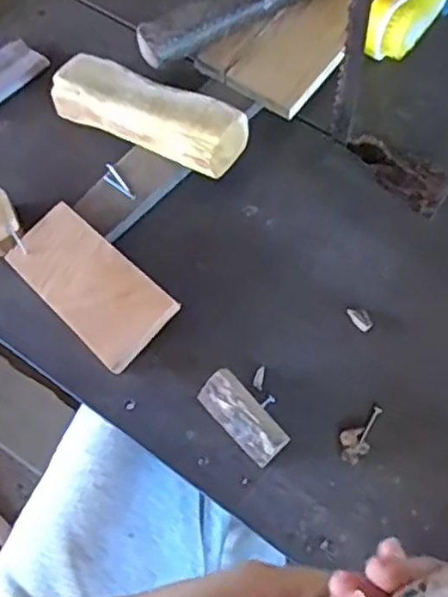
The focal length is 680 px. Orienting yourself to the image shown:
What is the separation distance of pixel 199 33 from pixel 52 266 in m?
0.243

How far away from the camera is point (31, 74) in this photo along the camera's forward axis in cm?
64.6

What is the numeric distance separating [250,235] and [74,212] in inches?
5.76

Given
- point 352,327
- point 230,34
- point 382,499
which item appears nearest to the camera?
point 382,499

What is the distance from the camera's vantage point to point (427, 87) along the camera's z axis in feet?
2.161

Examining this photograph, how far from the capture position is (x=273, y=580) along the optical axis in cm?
27.0

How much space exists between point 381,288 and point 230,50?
257 millimetres

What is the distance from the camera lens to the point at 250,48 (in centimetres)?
62.9

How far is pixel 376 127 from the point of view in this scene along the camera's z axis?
0.629 m

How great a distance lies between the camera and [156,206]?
57.7cm

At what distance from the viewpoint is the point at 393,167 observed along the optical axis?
612mm

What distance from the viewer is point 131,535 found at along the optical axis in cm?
50.1

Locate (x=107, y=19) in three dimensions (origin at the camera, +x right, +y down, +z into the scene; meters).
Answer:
(-0.109, -0.261, 0.640)

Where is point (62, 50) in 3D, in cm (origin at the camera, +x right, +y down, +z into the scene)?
(-15.2, -23.3, 64.1)

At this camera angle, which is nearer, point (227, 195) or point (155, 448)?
point (155, 448)

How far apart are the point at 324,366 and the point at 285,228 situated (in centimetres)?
12.5

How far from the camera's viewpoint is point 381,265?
568 mm

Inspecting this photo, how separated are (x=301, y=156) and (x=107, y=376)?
260mm

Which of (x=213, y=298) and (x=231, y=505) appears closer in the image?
(x=231, y=505)

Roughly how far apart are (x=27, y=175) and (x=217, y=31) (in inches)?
8.32

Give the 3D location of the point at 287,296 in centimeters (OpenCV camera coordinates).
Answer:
(5.1, -0.2, 55.6)

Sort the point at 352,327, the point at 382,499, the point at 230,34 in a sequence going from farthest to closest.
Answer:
the point at 230,34, the point at 352,327, the point at 382,499

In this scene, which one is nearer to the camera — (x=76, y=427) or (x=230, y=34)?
(x=76, y=427)
